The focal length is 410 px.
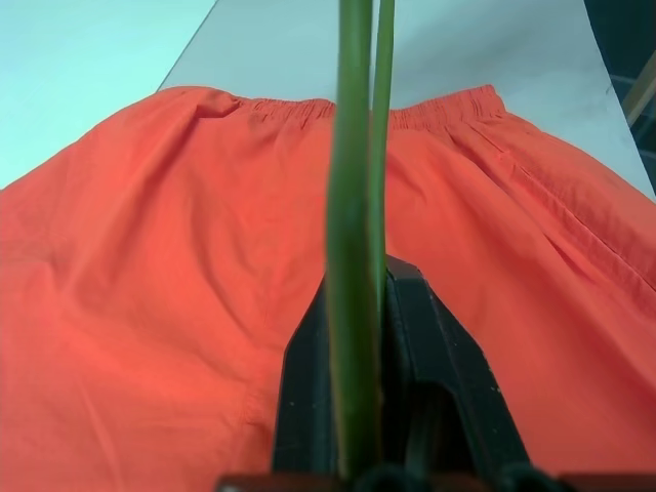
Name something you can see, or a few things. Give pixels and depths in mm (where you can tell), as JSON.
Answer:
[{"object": "shorts", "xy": [154, 256], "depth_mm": 240}, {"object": "wire", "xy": [354, 256]}]

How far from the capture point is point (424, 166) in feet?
0.865

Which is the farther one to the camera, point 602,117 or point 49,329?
point 602,117

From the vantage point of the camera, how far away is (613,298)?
18.5 cm

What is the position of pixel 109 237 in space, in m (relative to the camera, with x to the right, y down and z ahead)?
(-0.133, -0.005, 0.247)

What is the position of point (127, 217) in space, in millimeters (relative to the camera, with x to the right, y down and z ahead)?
(-124, -17, 252)

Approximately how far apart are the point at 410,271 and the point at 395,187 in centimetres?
18.5

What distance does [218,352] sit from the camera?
0.208 meters

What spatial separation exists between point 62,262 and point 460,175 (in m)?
0.246

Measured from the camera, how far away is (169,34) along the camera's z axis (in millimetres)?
462

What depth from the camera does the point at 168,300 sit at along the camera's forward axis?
0.747 feet

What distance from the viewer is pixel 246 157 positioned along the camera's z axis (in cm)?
28.4

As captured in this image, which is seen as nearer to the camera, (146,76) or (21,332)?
(21,332)

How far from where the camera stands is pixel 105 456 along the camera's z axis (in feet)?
0.608

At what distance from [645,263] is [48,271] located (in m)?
0.313

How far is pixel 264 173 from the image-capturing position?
27.5 cm

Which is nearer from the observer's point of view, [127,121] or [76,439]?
[76,439]
